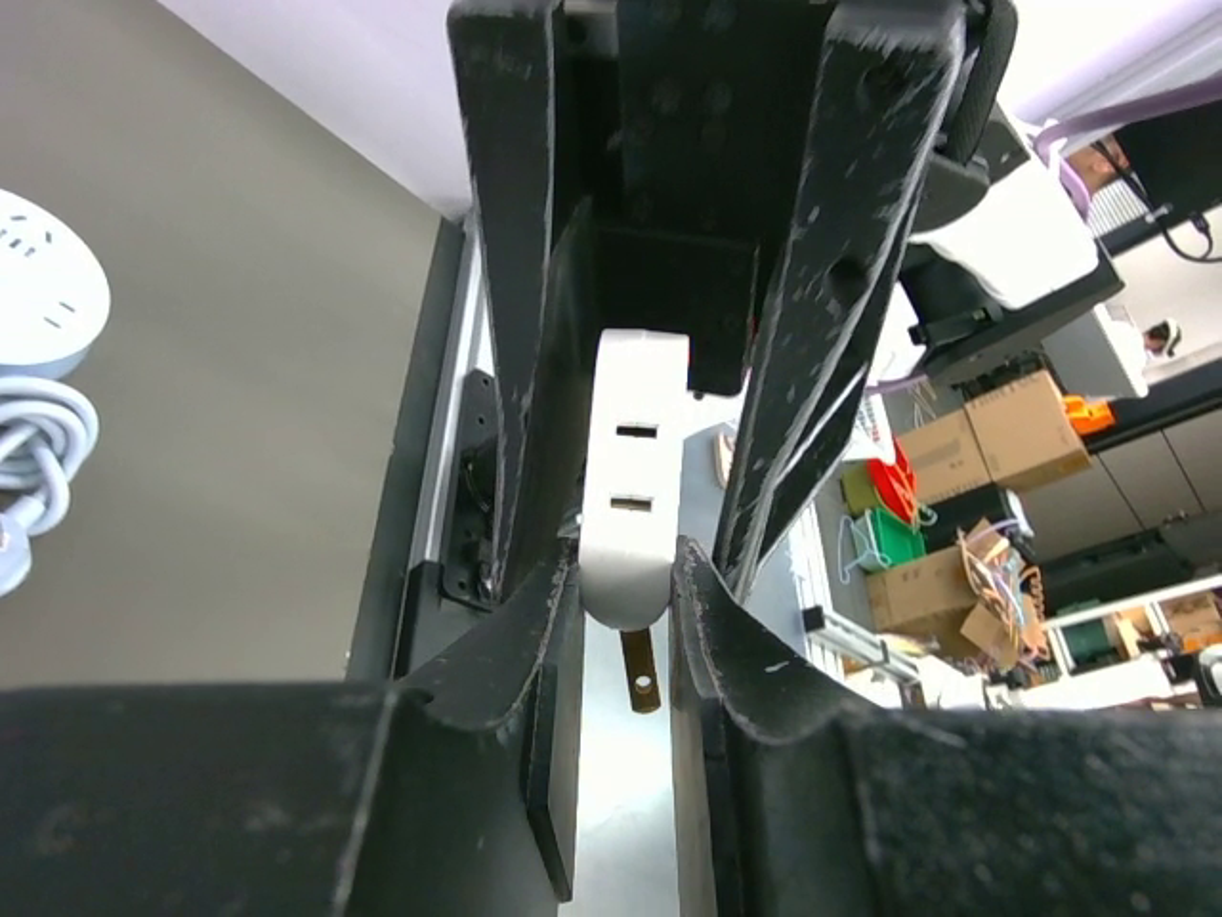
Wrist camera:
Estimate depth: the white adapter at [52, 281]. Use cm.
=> about 36 cm
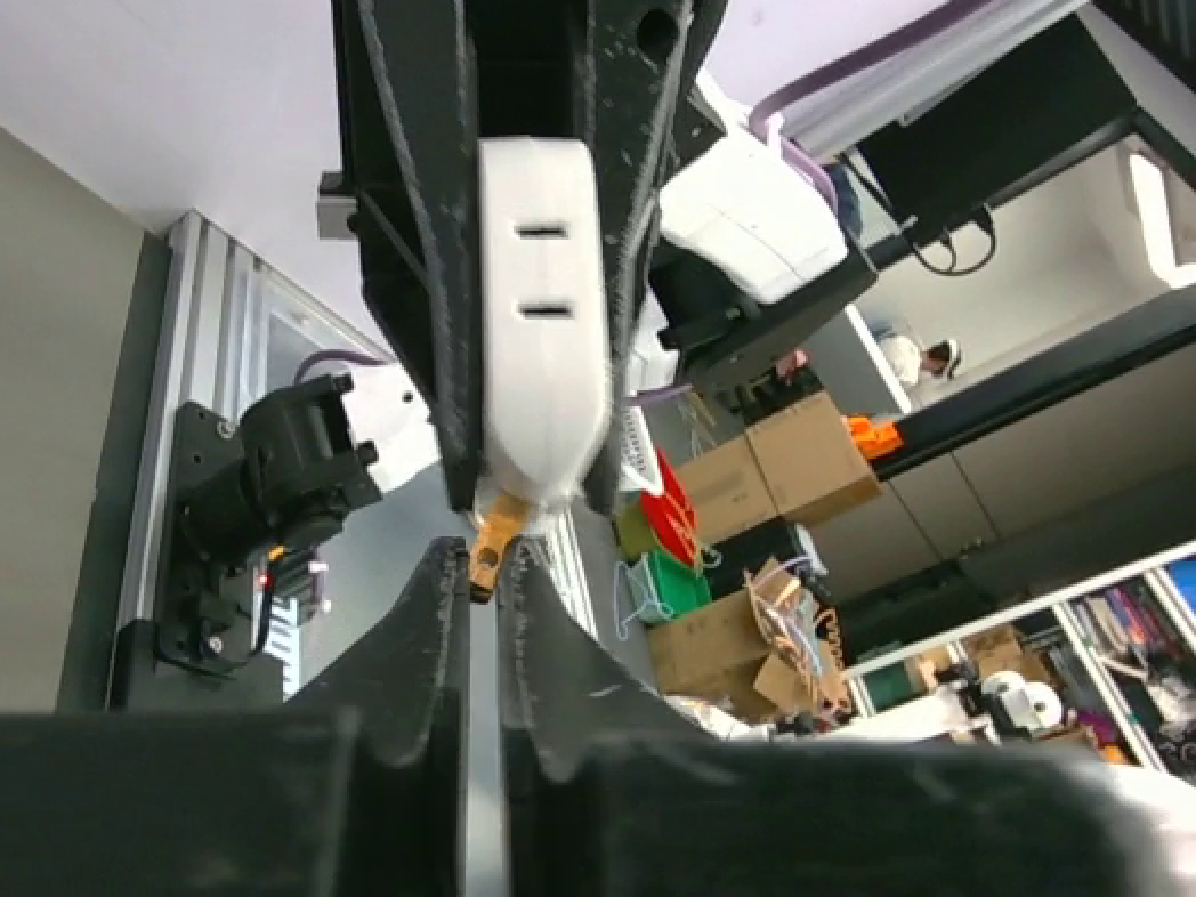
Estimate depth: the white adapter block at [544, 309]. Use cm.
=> about 12 cm
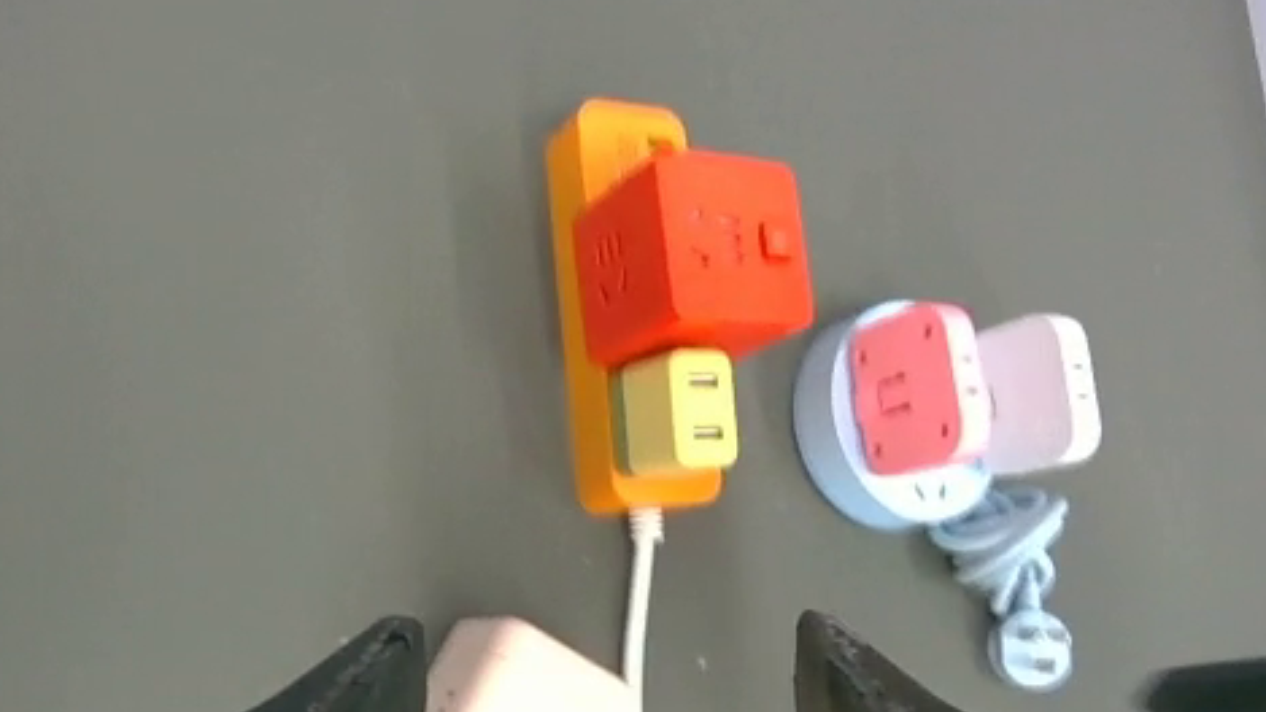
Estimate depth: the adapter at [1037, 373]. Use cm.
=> about 45 cm
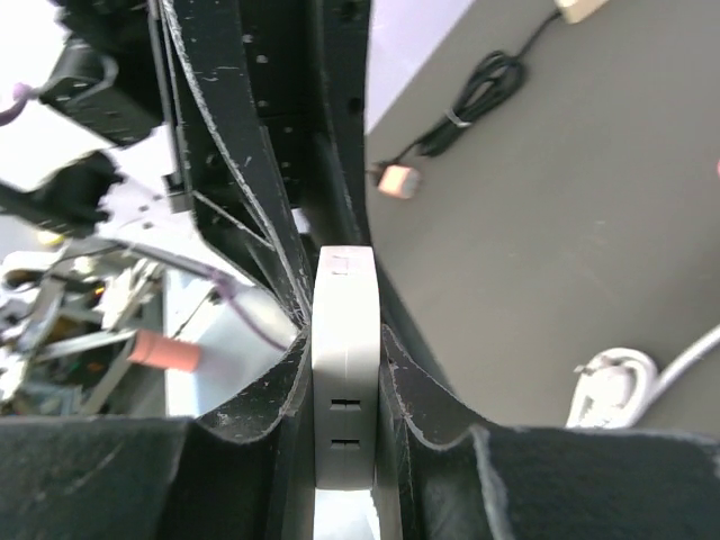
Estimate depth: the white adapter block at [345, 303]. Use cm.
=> about 11 cm
